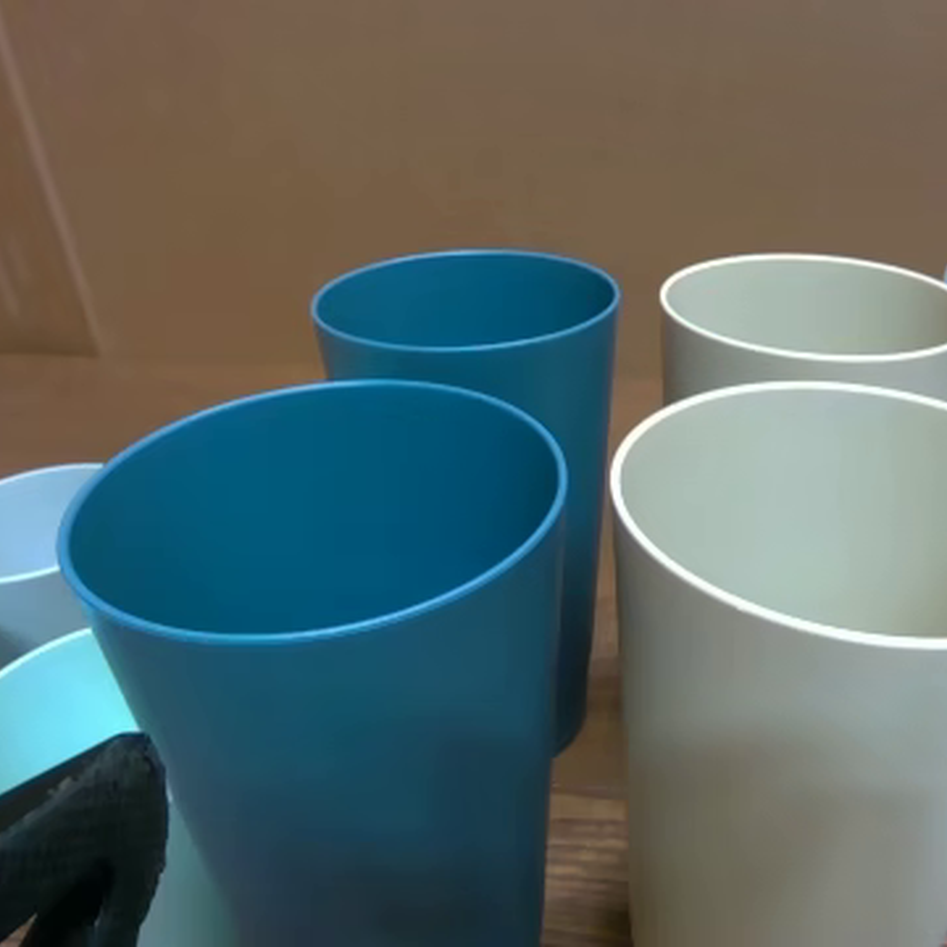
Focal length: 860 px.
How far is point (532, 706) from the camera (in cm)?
16.5
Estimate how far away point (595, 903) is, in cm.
26.4
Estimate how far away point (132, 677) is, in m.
0.137
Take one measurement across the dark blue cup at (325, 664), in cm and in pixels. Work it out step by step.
Actual size: about 7.4 cm
Edge pixels: (111, 664), (551, 664)
Size in the image = 551 - 111 = 440 px
